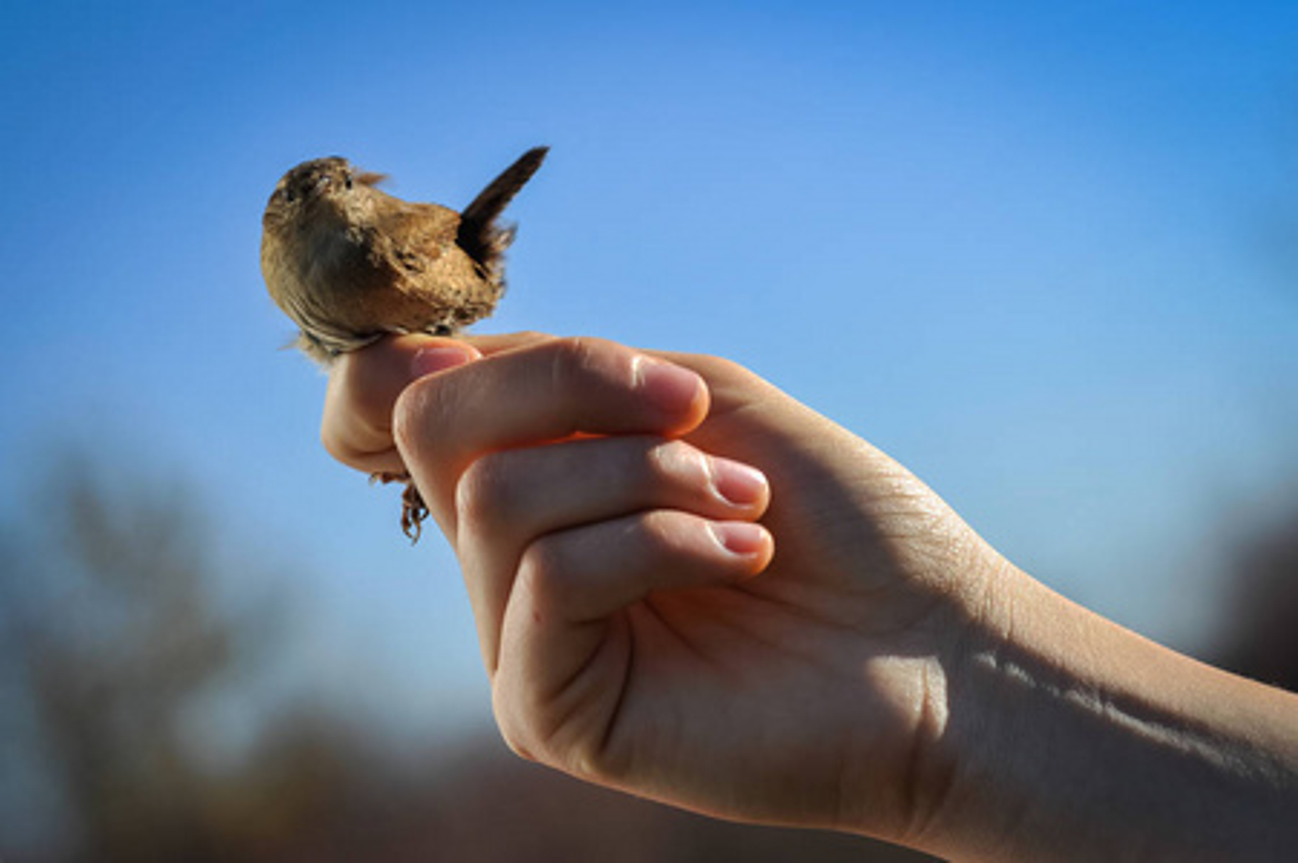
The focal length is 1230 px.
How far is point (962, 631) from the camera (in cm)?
15.8
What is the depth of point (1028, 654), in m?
0.157
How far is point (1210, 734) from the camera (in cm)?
15.2
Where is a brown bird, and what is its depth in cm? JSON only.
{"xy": [384, 263], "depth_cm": 20.4}
